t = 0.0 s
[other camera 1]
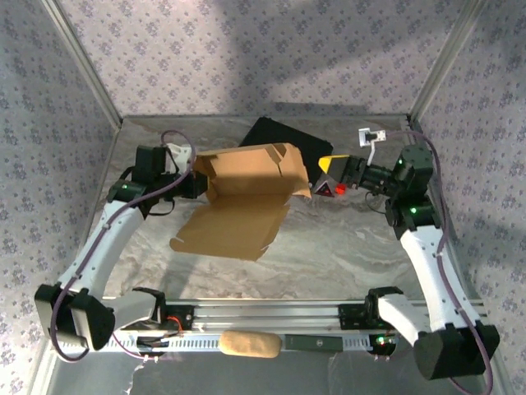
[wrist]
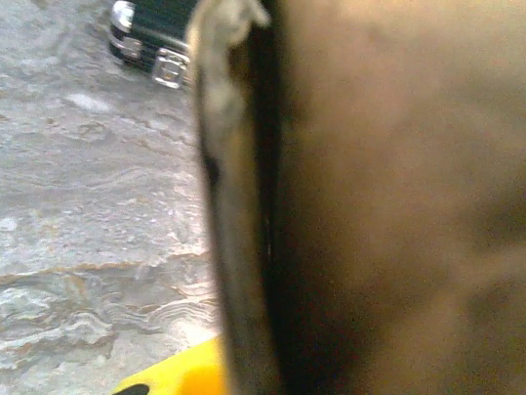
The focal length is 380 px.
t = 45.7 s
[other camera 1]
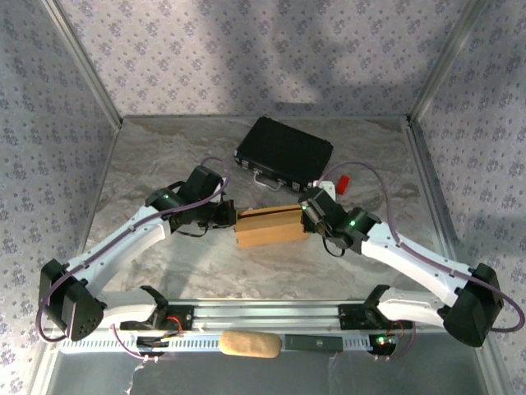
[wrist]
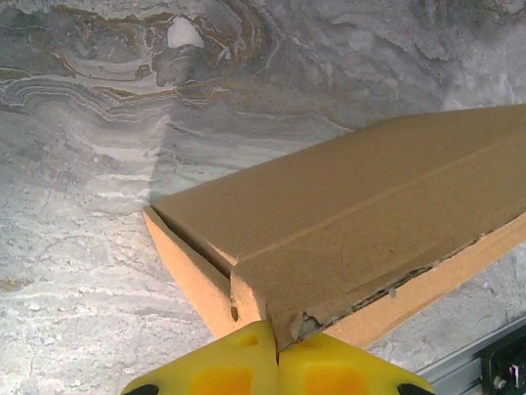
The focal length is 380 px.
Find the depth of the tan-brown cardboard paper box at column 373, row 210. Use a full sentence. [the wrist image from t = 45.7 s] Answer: The z-distance from the camera to the tan-brown cardboard paper box at column 373, row 210 is 10.6 cm.
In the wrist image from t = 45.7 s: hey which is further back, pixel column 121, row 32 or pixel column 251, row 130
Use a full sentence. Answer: Of the two, pixel column 121, row 32 and pixel column 251, row 130, the farther is pixel column 251, row 130.
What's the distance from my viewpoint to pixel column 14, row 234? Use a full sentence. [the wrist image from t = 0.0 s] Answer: Pixel column 14, row 234 is at a depth of 26.7 cm.
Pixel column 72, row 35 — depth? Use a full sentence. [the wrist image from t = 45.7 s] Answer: Pixel column 72, row 35 lies at roughly 20.3 cm from the camera.
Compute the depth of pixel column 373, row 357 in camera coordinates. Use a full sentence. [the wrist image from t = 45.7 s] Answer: Pixel column 373, row 357 has a depth from the camera of 7.1 cm.
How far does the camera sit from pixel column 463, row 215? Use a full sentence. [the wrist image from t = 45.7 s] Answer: Looking through the camera, pixel column 463, row 215 is about 10.0 cm away.
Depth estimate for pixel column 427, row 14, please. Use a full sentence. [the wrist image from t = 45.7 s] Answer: Relative to the camera, pixel column 427, row 14 sits at a depth of 30.8 cm.
